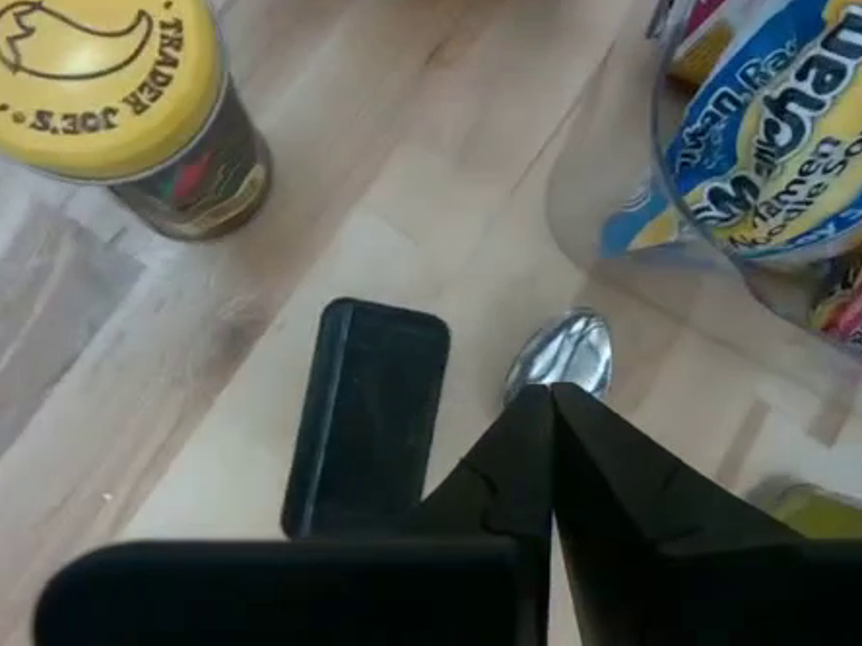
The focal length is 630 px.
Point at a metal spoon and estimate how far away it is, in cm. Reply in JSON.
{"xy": [567, 354], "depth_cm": 22.1}
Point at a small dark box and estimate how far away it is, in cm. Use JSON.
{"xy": [367, 414], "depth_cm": 14.5}
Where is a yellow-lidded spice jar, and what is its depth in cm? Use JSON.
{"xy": [78, 55], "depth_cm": 10.9}
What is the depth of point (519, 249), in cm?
24.1
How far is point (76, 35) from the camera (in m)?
0.109
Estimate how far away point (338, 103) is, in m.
0.227
